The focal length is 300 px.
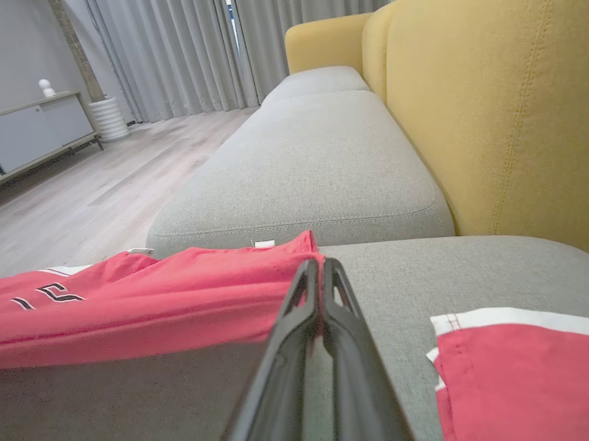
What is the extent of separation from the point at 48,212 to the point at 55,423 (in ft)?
6.323

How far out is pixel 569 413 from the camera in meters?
0.126

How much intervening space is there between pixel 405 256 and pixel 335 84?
141.4 centimetres

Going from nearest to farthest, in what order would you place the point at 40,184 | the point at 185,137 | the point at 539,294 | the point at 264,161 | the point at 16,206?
the point at 539,294, the point at 264,161, the point at 16,206, the point at 40,184, the point at 185,137

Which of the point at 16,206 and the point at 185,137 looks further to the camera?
the point at 185,137

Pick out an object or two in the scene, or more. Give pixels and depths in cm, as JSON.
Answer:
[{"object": "yellow backrest", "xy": [538, 110], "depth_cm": 33.1}, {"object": "white ribbed container", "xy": [108, 119], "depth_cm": 296.2}, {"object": "floor", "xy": [78, 201], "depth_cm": 177.4}, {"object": "low cabinet", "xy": [16, 138], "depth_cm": 206.3}]

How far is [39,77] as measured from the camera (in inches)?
103.38

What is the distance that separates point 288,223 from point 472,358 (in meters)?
0.353

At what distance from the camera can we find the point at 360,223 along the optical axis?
47.2cm

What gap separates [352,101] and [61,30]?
3.148 m

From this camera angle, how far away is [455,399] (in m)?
0.162

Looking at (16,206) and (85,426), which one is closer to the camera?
(85,426)

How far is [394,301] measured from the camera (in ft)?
0.839

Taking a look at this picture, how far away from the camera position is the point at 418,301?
253 millimetres

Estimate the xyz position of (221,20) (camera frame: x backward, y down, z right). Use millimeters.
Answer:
(-3133, -1957, -706)

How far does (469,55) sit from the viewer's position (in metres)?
0.431

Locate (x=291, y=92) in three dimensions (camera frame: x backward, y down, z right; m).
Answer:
(-1.547, -0.632, -0.014)

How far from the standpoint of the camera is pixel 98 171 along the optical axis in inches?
88.45
